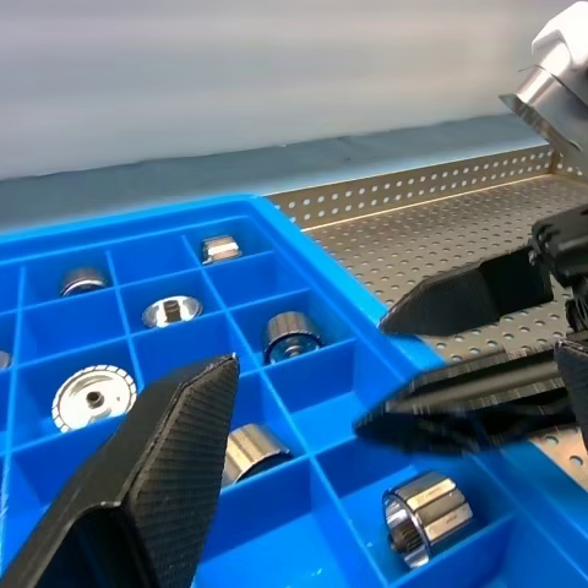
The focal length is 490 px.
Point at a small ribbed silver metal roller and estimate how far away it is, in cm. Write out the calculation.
Pixel: (292, 336)
Edge pixels: (264, 343), (315, 326)
Apparent size = sqrt((315 - 264)**2 + (343 - 326)**2) = 54 px
Real size ~ 2.8 cm
Distance = focal length * real size / apparent size = 490 * 2.8 / 54 = 25.4 cm
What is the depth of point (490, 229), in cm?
55.0
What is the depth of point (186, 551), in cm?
7.1
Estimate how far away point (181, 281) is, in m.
0.278
